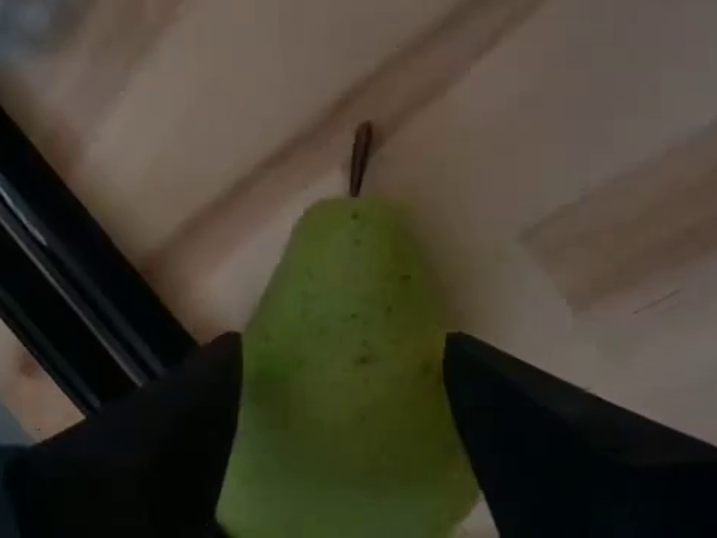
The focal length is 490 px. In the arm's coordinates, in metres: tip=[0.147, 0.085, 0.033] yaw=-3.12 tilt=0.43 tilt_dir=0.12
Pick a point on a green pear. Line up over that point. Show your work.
Green pear: pixel (347, 359)
Going straight down, the gripper lands at: (351, 357)
Error right in the image ≈ -0.001 m
Error up in the image ≈ 0.000 m
Image right, in the arm's axes = (cos(yaw), sin(yaw)) = (cos(-3.12), sin(-3.12)) = (-1.000, -0.022)
Image up, in the arm's axes = (-sin(yaw), cos(yaw)) = (0.022, -1.000)
Move = error right * image right + error up * image up = -0.001 * (-1.000, -0.022) + 0.000 * (0.022, -1.000) = (0.001, 0.000) m
New position = tip + move = (0.147, 0.085) + (0.001, 0.000) = (0.148, 0.085) m
Length of the move = sqrt(0.001^2 + 0.000^2) = 0.001 m
Already lined up (within 0.02 m)? 0.001 < 0.02, so yes
